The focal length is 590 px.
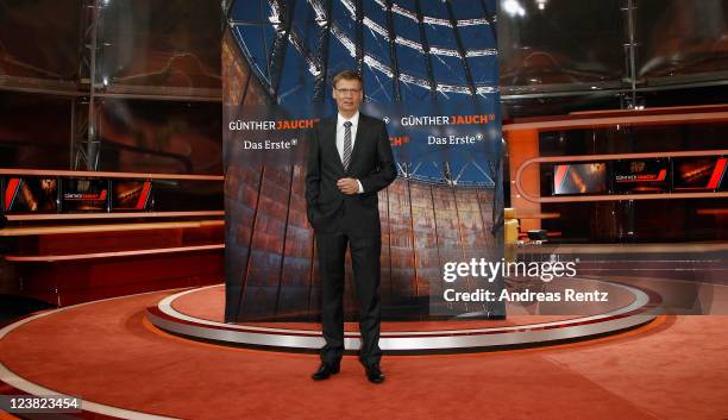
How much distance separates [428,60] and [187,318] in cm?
249

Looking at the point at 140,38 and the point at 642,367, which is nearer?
the point at 642,367

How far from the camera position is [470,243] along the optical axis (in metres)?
3.89

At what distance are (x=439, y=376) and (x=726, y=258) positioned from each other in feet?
18.6

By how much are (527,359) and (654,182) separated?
4342mm

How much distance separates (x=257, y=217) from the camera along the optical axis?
13.1 ft

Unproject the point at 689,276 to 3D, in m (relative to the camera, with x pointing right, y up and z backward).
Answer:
(3.81, -0.78, -6.86)

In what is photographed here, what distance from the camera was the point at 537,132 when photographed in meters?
7.42

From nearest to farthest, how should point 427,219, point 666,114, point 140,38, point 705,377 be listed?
point 705,377
point 427,219
point 666,114
point 140,38

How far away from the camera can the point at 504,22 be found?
28.0ft

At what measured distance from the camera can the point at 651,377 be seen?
285 cm

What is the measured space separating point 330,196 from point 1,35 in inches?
250

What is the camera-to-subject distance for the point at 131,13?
8078 millimetres

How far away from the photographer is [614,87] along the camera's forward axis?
8.21m

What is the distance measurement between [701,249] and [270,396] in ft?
21.0

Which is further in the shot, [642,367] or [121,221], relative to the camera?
[121,221]

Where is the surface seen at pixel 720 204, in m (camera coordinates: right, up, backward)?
(4.60, 0.08, -7.55)

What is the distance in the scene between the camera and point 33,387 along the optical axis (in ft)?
9.04

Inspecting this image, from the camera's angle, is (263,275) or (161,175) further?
(161,175)

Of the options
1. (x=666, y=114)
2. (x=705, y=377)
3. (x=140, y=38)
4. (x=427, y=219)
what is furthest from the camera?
(x=140, y=38)

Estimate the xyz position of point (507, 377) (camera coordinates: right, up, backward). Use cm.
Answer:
(70, -82, -288)

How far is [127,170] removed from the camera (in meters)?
7.93

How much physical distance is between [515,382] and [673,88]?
6.67 metres
